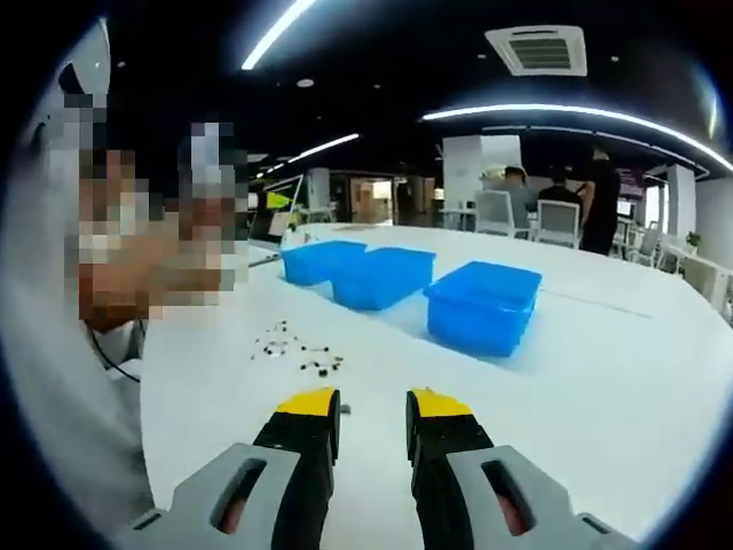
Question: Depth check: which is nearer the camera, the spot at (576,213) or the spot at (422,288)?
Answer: the spot at (422,288)

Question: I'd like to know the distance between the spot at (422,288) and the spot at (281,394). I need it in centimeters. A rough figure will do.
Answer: 30cm

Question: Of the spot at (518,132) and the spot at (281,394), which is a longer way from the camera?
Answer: the spot at (518,132)

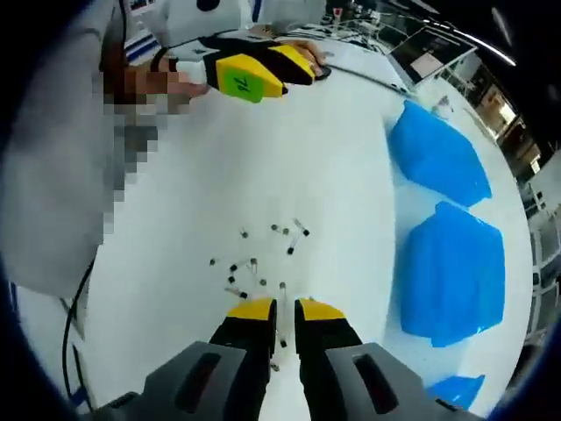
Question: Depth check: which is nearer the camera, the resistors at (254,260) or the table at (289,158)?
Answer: the resistors

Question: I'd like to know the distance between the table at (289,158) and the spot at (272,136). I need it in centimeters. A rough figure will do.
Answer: 4cm

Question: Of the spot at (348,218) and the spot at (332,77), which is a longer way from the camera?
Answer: the spot at (332,77)

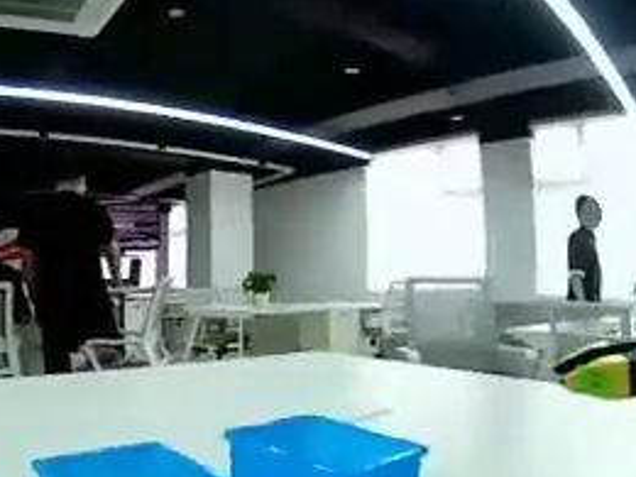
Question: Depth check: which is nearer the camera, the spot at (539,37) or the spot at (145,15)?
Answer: the spot at (145,15)

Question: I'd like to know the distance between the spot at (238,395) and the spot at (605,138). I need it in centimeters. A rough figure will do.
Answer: 469cm

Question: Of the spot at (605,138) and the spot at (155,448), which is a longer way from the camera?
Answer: the spot at (605,138)

